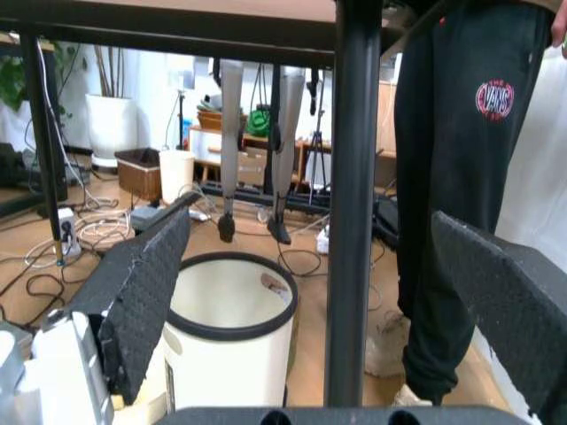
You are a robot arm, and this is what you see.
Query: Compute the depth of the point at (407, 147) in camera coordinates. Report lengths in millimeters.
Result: 826 millimeters
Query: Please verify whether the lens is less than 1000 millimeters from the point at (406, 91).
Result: Yes
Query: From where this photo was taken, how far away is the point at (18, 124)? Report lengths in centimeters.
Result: 244.7 centimeters
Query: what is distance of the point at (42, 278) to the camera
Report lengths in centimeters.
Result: 121.8 centimeters
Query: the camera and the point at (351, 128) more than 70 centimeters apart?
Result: No
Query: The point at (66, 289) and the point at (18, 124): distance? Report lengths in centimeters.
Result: 203.4 centimeters
